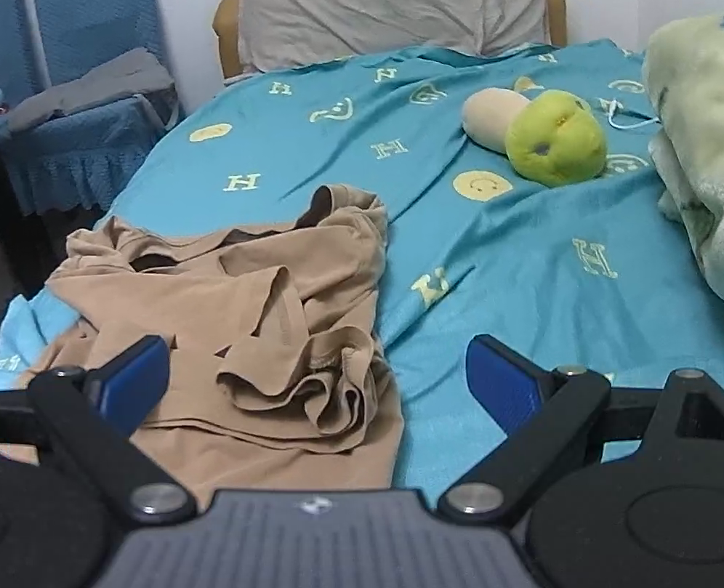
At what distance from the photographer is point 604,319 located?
0.390 m

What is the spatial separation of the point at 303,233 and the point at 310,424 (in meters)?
0.186

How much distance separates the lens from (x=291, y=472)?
28.7cm

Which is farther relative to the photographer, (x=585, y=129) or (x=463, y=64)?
(x=463, y=64)

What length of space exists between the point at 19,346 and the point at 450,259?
1.284 feet

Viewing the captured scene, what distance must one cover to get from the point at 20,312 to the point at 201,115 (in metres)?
0.521

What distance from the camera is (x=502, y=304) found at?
0.402m

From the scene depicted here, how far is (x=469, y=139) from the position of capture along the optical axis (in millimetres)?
669

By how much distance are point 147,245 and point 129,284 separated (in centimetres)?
8.0

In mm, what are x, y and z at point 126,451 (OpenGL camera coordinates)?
(-32, -23, -68)

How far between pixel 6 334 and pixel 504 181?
0.546 metres

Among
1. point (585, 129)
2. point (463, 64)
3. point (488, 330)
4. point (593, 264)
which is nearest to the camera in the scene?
point (488, 330)

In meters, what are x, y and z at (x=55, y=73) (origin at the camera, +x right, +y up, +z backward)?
(-0.880, 0.615, -1.279)

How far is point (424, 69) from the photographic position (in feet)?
2.994

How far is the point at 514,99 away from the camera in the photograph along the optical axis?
1.986 feet

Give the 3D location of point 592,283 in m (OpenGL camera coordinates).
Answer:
(0.194, 0.004, -0.426)

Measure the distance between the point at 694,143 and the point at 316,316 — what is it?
0.303 metres

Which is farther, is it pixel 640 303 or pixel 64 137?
pixel 64 137

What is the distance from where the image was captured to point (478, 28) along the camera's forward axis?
984 millimetres

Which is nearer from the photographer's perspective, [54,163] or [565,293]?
[565,293]

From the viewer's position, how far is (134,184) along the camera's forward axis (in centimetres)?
71.9

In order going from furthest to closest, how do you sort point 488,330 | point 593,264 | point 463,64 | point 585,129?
1. point 463,64
2. point 585,129
3. point 593,264
4. point 488,330

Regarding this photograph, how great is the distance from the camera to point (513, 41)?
0.997 m
